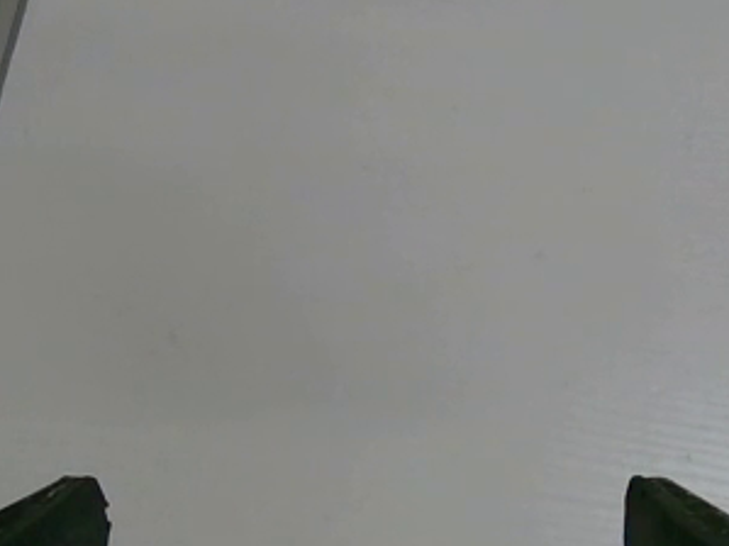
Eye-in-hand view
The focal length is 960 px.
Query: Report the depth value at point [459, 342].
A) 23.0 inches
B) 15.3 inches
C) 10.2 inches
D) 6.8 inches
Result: B
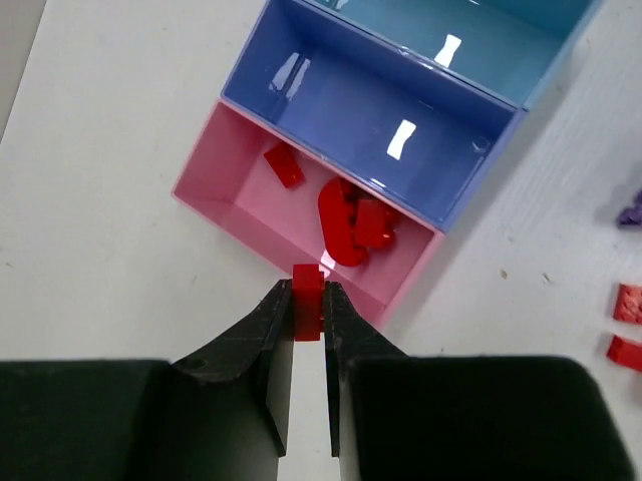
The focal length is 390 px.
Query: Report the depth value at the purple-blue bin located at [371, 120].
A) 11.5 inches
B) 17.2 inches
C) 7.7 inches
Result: A
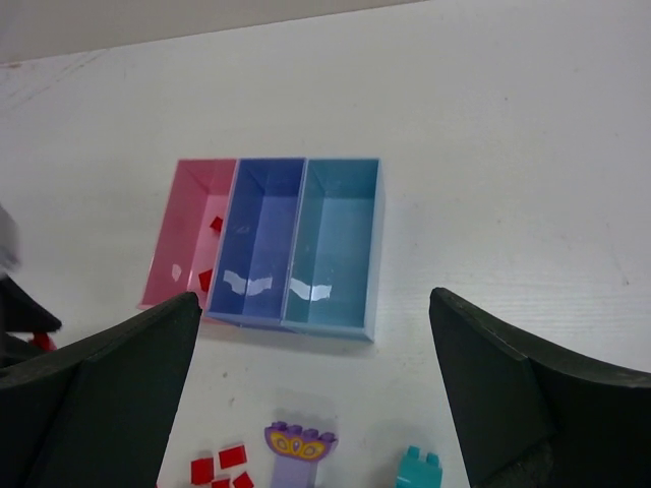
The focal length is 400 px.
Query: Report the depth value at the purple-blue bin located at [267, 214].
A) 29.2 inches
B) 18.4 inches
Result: B
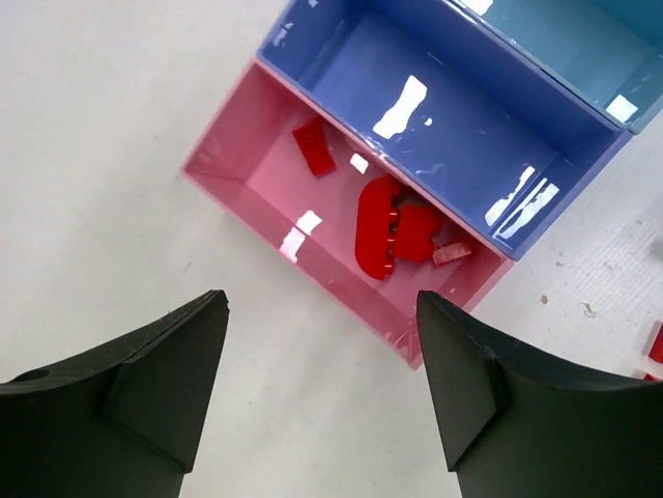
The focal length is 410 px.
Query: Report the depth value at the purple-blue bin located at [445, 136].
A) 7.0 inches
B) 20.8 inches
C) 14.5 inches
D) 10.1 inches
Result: D
